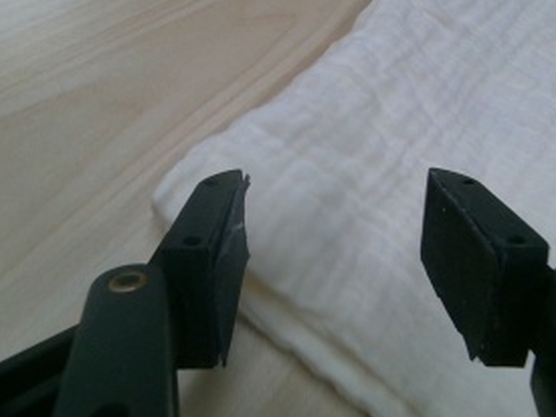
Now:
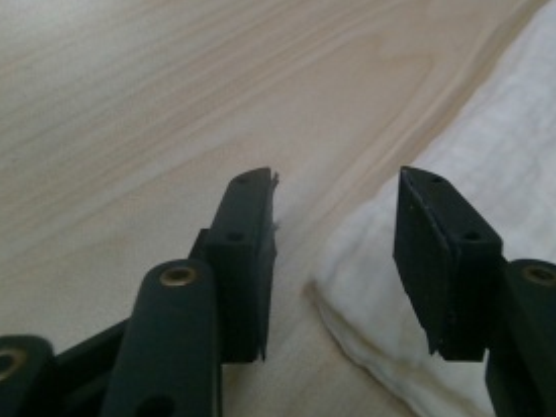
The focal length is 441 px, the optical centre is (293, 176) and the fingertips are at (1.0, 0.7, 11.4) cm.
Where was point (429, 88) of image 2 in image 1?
[287, 41]
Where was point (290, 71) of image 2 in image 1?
[155, 26]
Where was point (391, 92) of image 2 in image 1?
[251, 44]
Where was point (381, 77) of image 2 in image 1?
[243, 32]
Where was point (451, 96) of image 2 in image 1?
[307, 47]
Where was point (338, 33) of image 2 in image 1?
out of view
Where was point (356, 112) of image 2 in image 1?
[215, 61]
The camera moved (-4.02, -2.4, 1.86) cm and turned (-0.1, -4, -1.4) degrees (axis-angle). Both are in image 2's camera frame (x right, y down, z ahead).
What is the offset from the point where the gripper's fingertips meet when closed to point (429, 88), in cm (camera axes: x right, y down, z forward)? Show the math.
In image 1: (287, 41)
Lens distortion: small
Without the rotation = (287, 41) rotated by (0.1, 4, 1.4) degrees = (321, 40)
Disparity in x = 321 - 429 = -108 px
Pixels from centre = 321 - 293 = 28 px
Depth = (focal length * move right - pixels from centre * move ahead) / disparity = (441 * (-4.02) - 28 * 1.86) / (-108) = (-1772.82 - 52.08) / (-108) = -1824.9 / (-108) = 16.9 cm
Right of the camera = (x - centre x) * depth / focal length = (429 - 293) * 16.9 / 441 = 5.2 cm
Down from the camera = (y - centre y) * depth / focal length = (88 - 176) * 16.9 / 441 = -3.4 cm
From the fingertips = (right, down, depth) - fingertips = (5.2, -3.4, 16.9) - (1.0, 0.7, 11.4) = (4.2, -4.1, 5.5) cm
If I closed now, would that point be between the fingertips? no
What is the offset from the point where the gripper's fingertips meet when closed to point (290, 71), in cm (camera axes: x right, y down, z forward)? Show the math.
In image 1: (155, 26)
Lens distortion: small
Without the rotation = (155, 26) rotated by (0.1, 4, 1.4) degrees = (192, 25)
Disparity in x = 192 - 290 = -98 px
Pixels from centre = 192 - 293 = -101 px
Depth = (focal length * move right - pixels from centre * move ahead) / disparity = (441 * (-4.02) - (-101) * 1.86) / (-98) = (-1772.82 - (-187.86)) / (-98) = -1584.96 / (-98) = 16.2 cm
Right of the camera = (x - centre x) * depth / focal length = (290 - 293) * 16.2 / 441 = -0.1 cm
Down from the camera = (y - centre y) * depth / focal length = (71 - 176) * 16.2 / 441 = -3.9 cm
From the fingertips = (right, down, depth) - fingertips = (-0.1, -3.9, 16.2) - (1.0, 0.7, 11.4) = (-1.1, -4.6, 4.8) cm
If I closed now, would that point be between the fingertips? no
